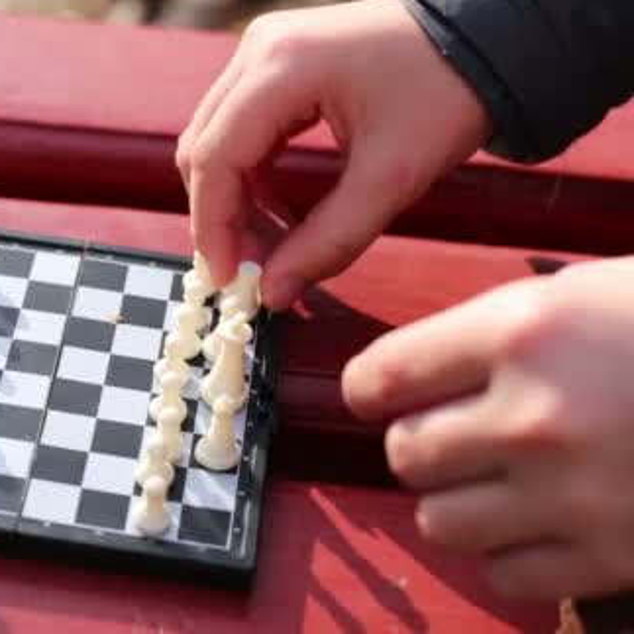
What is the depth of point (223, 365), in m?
0.61
